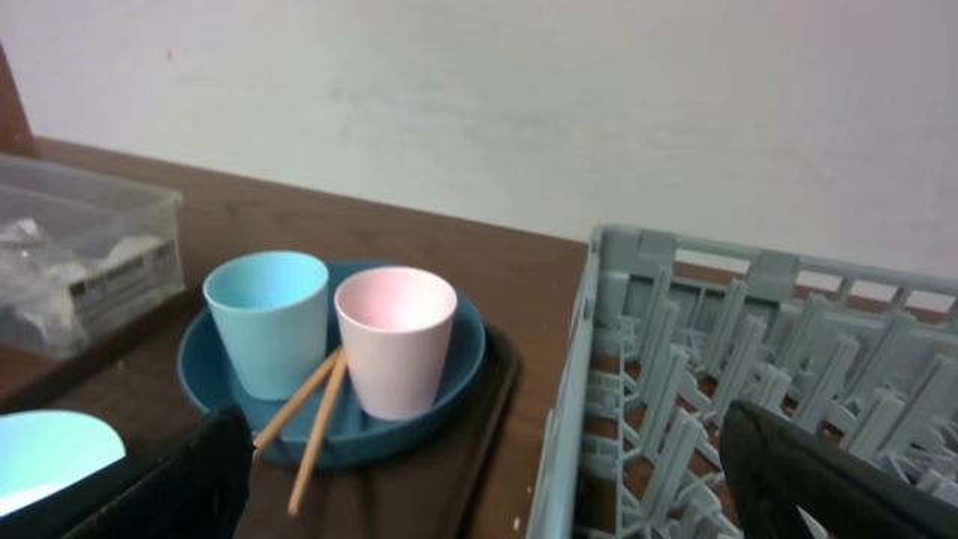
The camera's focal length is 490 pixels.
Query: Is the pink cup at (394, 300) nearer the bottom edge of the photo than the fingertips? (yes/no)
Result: No.
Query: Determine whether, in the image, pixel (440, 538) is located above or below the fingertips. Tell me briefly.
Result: In the image, pixel (440, 538) is below the fingertips.
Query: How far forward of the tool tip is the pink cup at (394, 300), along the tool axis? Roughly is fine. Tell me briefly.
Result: Still 22 cm.
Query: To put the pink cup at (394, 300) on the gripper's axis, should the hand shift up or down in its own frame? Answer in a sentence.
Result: Move the gripper down.
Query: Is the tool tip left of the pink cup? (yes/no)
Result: No.
